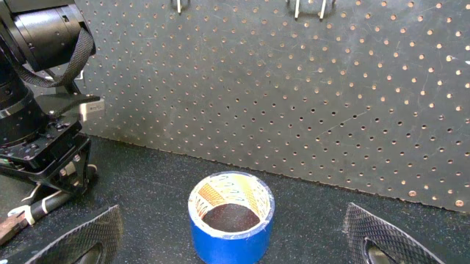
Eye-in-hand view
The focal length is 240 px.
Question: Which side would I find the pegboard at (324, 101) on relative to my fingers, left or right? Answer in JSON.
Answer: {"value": "right"}

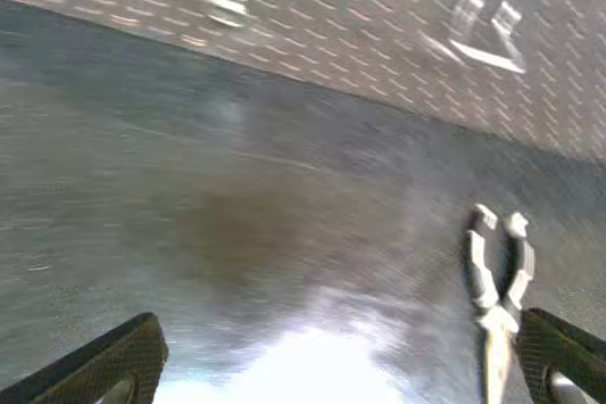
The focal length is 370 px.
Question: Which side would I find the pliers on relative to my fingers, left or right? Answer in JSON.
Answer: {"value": "right"}

